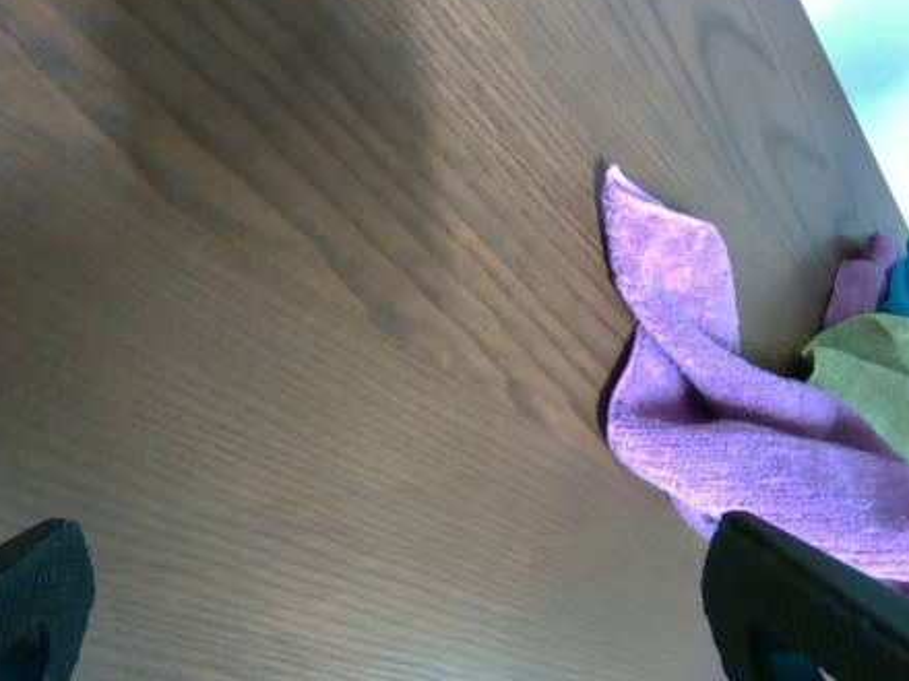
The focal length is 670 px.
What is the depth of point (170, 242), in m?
0.195
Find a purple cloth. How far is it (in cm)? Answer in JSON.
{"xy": [864, 275], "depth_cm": 50.7}
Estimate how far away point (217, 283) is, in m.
0.205
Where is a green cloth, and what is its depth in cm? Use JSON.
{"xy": [883, 362], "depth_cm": 47.2}
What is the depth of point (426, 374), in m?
0.260
